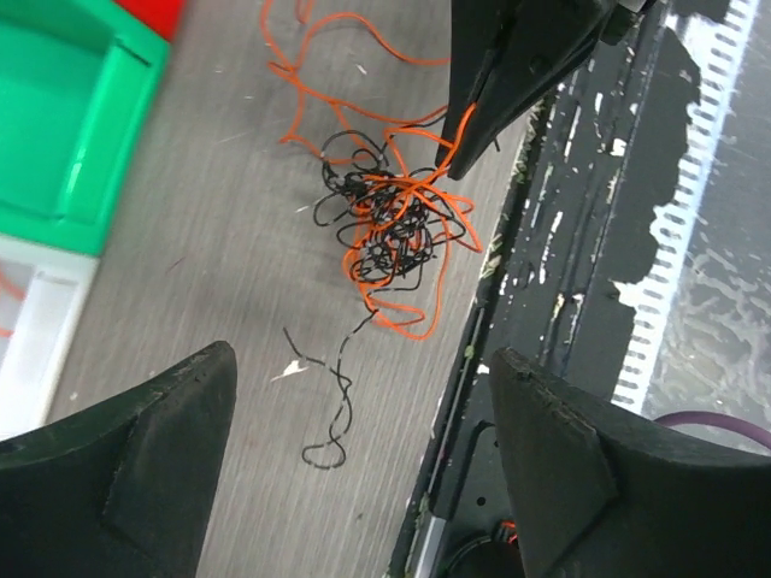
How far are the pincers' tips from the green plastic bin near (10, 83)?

27.6 cm

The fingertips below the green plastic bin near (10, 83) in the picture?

yes

